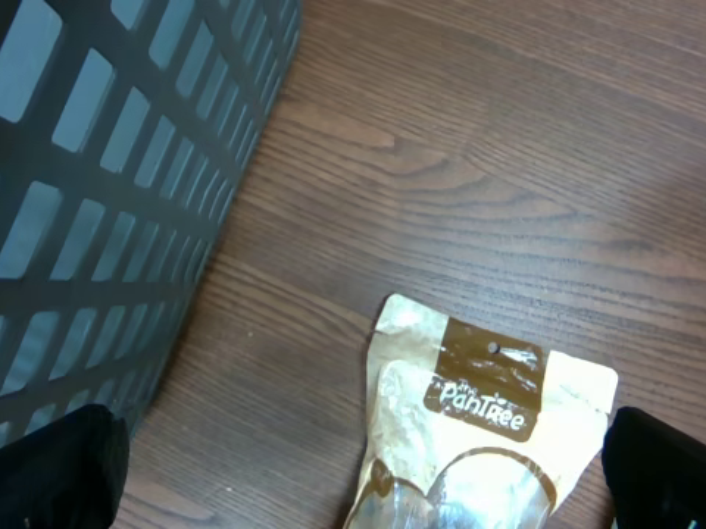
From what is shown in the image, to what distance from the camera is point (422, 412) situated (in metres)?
0.302

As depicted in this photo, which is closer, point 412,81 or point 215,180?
point 215,180

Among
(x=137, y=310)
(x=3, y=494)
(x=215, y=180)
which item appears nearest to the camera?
(x=3, y=494)

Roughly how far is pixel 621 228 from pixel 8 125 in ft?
1.121

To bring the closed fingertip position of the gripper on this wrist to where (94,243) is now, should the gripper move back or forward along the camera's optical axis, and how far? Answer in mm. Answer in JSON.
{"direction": "forward", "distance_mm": 60}

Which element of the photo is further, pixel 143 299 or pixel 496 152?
pixel 496 152

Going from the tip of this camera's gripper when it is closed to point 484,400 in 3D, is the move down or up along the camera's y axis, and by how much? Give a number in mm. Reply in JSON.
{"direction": "down", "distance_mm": 52}

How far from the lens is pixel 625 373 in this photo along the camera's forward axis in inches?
12.51

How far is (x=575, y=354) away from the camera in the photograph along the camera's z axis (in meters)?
0.320

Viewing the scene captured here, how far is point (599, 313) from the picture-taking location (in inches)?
12.67

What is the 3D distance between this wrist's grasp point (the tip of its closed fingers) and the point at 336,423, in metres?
0.238

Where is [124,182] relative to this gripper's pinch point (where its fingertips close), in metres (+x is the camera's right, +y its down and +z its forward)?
(-0.076, -0.062, 0.065)

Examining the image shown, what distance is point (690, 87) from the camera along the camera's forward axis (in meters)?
0.333

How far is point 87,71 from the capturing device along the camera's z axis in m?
0.124

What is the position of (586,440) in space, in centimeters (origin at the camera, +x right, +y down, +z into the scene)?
(14.8, 11.1, 30.2)

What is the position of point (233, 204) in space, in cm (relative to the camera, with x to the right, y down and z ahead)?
(-8.5, -4.2, 33.7)

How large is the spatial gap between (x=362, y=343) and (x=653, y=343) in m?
0.195

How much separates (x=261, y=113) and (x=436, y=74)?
0.430 ft

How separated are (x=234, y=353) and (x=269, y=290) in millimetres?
50

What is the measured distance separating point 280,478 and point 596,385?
0.715 ft

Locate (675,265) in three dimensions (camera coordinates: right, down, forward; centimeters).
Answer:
(21.9, 0.0, 32.3)

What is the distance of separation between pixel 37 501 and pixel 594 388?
1.047 feet

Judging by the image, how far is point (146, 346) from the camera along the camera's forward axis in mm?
247

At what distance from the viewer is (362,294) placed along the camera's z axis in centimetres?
32.8

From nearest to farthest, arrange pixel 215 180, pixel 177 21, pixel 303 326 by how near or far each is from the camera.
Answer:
pixel 177 21
pixel 215 180
pixel 303 326

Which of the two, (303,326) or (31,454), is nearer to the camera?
(31,454)

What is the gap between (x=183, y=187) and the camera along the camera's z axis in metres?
0.213
